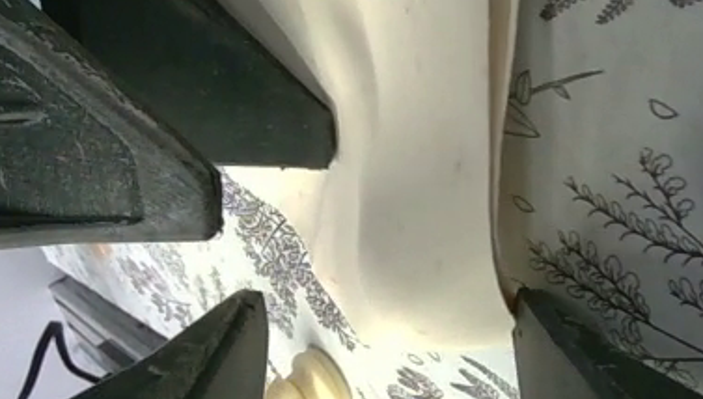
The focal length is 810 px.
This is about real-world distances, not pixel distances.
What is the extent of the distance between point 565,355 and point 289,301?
0.161 m

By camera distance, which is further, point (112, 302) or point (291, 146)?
point (112, 302)

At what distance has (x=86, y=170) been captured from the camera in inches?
5.64

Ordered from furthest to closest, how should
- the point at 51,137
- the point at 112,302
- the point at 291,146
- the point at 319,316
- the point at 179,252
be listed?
1. the point at 112,302
2. the point at 179,252
3. the point at 319,316
4. the point at 291,146
5. the point at 51,137

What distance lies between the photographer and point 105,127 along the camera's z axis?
13.9 centimetres

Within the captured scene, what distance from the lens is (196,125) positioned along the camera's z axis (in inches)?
7.47

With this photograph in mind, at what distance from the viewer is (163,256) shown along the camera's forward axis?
0.373m

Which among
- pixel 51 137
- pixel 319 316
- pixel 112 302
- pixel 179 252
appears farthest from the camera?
pixel 112 302

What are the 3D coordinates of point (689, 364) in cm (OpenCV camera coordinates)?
(5.3, 2.6, 12.3)

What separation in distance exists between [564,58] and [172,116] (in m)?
0.105

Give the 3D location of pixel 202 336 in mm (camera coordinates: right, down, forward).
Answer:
(-21, 20, 118)

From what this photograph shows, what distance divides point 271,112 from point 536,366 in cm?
8.6

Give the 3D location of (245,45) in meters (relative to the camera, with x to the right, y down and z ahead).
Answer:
(-0.023, -0.034, 0.180)

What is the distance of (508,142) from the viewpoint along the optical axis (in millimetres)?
135

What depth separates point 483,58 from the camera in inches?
4.98

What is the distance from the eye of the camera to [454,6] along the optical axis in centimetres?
12.7

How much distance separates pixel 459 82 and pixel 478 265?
0.037 meters

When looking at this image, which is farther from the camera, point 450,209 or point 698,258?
point 450,209

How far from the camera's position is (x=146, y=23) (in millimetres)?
188

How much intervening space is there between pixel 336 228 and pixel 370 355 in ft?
0.175

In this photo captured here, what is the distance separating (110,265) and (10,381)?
16.28 inches

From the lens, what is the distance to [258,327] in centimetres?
14.2
